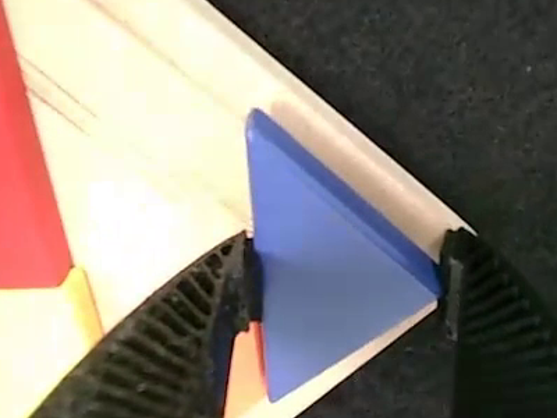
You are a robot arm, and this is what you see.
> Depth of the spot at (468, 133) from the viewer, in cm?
11.8 cm
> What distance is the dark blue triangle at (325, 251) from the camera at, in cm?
11.9 cm
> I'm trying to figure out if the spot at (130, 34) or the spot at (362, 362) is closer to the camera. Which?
the spot at (130, 34)
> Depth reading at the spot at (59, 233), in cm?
13.7 cm
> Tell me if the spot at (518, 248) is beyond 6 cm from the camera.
yes
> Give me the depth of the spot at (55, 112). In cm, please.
12.2 cm
